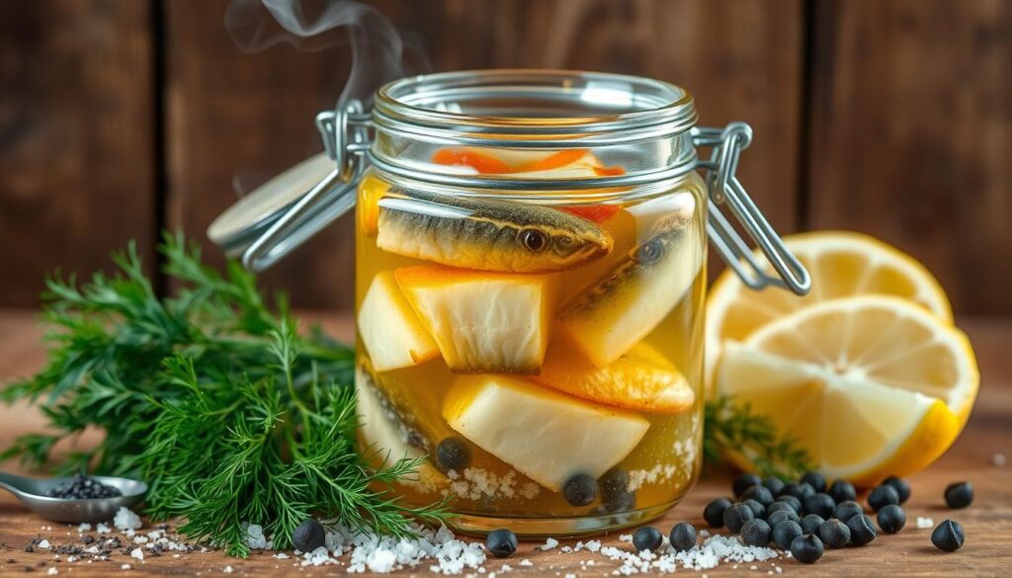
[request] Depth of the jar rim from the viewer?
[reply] 56.3 cm
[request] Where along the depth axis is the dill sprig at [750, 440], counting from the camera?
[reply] 57.5 cm
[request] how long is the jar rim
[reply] 8.8 cm
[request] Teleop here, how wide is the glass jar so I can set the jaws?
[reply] 10.7 cm
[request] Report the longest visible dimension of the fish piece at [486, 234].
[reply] 5.7 cm
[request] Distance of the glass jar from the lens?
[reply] 48.2 cm
